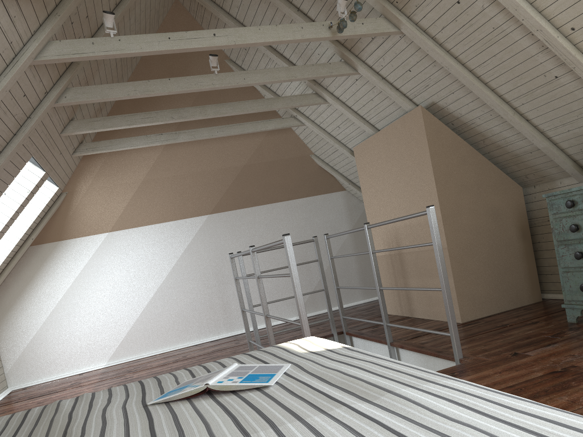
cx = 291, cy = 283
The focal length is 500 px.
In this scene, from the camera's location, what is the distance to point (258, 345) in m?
3.58

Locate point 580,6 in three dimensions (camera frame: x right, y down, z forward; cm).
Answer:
(131, -126, 227)

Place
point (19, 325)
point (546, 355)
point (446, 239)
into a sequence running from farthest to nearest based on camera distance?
1. point (19, 325)
2. point (446, 239)
3. point (546, 355)

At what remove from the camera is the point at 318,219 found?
5584 millimetres

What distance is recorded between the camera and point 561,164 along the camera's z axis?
10.7ft

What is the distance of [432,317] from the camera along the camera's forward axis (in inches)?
152

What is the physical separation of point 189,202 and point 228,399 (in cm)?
428

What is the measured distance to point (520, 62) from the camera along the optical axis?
8.97ft

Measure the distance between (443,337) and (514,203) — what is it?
1.22 m

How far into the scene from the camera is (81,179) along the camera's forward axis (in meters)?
4.55

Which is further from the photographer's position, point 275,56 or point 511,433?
point 275,56

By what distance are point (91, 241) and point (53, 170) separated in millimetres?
1110

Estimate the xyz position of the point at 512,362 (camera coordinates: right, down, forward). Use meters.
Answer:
(1.06, 0.38, 2.41)

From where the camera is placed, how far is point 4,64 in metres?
2.26

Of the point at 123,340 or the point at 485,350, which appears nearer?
the point at 485,350

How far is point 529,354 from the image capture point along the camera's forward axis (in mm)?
2469

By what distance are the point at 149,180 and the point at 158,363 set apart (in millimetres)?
1737

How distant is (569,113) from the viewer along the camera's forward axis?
288 cm

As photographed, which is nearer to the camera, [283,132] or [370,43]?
[370,43]

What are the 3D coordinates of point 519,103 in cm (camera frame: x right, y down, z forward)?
(138, -108, 302)

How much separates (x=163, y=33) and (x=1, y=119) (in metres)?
0.94

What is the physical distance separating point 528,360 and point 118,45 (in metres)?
2.52

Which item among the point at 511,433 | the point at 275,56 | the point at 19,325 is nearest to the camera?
the point at 511,433
